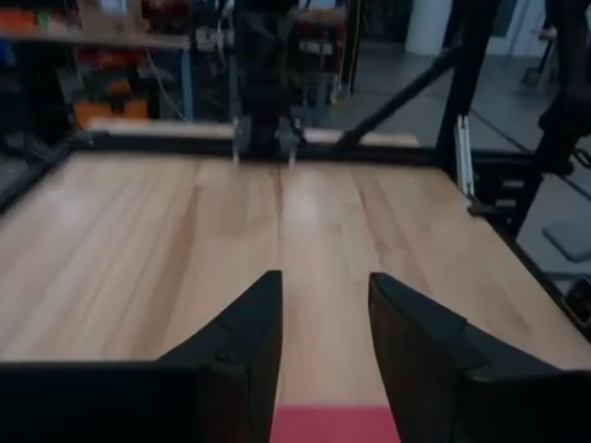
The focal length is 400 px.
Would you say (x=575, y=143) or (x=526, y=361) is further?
(x=575, y=143)

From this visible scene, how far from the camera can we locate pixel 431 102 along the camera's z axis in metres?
4.083

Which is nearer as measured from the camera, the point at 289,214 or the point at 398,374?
the point at 398,374

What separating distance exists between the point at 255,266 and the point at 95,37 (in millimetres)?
2649

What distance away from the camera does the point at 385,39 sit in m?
5.237

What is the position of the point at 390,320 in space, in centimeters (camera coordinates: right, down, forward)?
(2.1, 2.2, 8.8)

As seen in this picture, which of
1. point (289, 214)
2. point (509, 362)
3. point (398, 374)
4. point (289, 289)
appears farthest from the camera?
point (289, 214)

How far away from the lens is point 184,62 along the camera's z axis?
111.08 inches

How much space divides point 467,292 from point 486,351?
45.7cm

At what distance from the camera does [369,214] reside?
0.630m

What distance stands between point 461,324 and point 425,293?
42.4 cm

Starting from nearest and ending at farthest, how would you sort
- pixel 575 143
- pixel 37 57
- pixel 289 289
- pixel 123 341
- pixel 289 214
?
1. pixel 123 341
2. pixel 289 289
3. pixel 289 214
4. pixel 575 143
5. pixel 37 57

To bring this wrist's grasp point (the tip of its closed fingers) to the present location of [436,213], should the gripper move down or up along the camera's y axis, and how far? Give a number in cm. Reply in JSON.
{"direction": "up", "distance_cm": 3.3}

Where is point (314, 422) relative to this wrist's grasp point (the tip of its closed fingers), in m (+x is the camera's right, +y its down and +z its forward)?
(0.003, 0.128, 0.181)

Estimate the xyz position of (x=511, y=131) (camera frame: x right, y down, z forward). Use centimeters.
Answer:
(177.3, -74.2, 323.9)

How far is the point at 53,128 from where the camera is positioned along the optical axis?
2.692 m

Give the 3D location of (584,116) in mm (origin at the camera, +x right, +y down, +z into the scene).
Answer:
(545, -199, 741)

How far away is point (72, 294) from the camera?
0.436 meters

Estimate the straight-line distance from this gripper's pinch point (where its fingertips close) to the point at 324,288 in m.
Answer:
0.368

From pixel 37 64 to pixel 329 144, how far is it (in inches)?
113.77

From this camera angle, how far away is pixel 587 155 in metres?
0.833

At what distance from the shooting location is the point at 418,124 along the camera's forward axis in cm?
347.7

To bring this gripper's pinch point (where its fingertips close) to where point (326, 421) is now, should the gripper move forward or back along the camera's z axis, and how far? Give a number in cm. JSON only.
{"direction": "forward", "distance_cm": 18.2}

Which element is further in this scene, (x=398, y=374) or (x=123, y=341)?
(x=123, y=341)

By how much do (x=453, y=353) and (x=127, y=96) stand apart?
282.5 cm

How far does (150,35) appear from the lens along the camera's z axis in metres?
2.583

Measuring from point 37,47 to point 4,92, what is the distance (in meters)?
0.566
